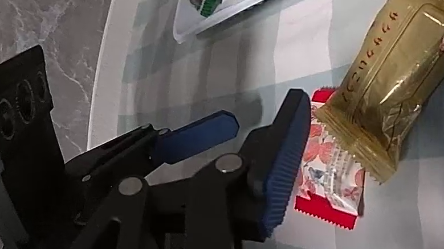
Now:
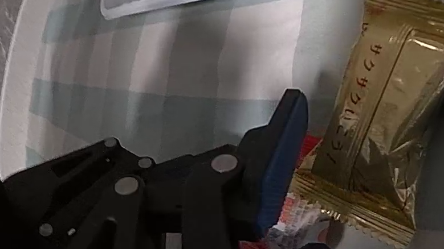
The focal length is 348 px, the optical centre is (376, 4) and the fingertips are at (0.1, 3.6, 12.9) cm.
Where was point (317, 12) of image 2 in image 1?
out of view
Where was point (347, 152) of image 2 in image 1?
[355, 95]
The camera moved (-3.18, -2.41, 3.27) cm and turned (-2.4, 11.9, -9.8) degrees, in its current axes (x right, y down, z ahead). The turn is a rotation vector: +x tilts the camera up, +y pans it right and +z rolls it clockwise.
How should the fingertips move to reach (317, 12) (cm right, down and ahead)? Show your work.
In image 1: out of view, so can't triangulate
Depth by eye ~ 16.6 cm
Right of the camera = (x - centre x) * depth / focal length = (317 - 376) * 16.6 / 348 = -2.8 cm
Down from the camera = (y - centre y) * depth / focal length = (12 - 4) * 16.6 / 348 = 0.4 cm
From the fingertips = (right, down, depth) - fingertips = (-2.8, 0.4, 16.6) - (0.1, 3.6, 12.9) = (-2.9, -3.2, 3.7) cm
If I closed now, would that point be between the fingertips? no
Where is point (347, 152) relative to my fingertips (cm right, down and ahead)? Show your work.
In image 1: (355, 95)
Lens distortion: too large to triangulate
Depth by eye ~ 11.0 cm
Right of the camera ~ -1.0 cm
Down from the camera ~ 5.0 cm
From the fingertips = (right, down, depth) - fingertips = (-1.0, 5.0, 11.0) - (0.1, 3.6, 12.9) = (-1.1, 1.4, -1.9) cm
If I closed now, would that point be between the fingertips? yes
